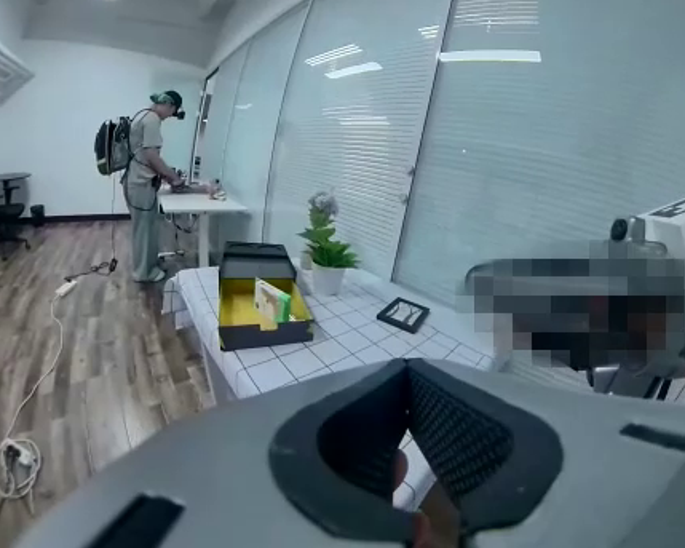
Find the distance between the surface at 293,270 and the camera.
Approx. 719 mm.
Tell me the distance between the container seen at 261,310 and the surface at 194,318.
Approx. 194 mm.
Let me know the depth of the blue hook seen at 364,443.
I don't see the blue hook anywhere in the frame.
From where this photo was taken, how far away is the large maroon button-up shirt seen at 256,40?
There isn't a large maroon button-up shirt in this view.
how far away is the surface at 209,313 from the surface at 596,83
Approx. 1200 mm.
